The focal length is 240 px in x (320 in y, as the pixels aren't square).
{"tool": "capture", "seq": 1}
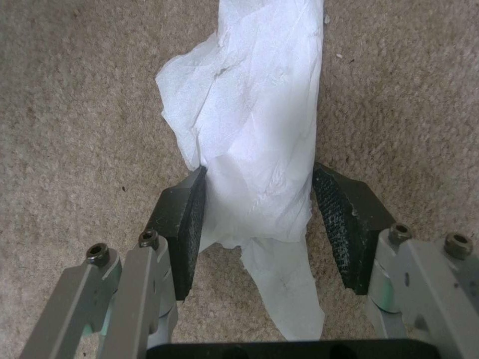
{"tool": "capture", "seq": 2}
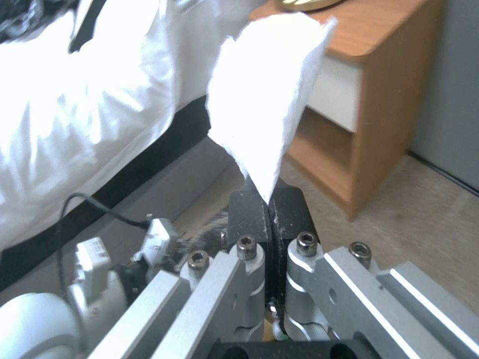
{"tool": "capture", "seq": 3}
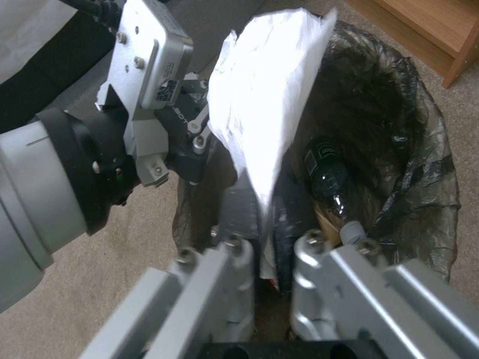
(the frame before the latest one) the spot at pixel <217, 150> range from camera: 35.9 inches
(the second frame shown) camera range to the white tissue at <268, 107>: 4.7 inches
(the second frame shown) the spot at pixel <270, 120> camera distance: 4.7 inches
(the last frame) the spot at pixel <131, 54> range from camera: 6.3 inches
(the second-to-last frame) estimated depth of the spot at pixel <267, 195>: 4.8 inches
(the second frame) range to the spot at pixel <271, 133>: 4.7 inches
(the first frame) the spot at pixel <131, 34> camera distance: 5.0 inches
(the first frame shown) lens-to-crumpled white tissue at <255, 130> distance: 4.3 inches
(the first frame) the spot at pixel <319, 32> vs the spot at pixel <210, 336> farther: the spot at pixel <210, 336>
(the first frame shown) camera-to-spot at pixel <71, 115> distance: 5.1 inches
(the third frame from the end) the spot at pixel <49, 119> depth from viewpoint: 5.1 inches
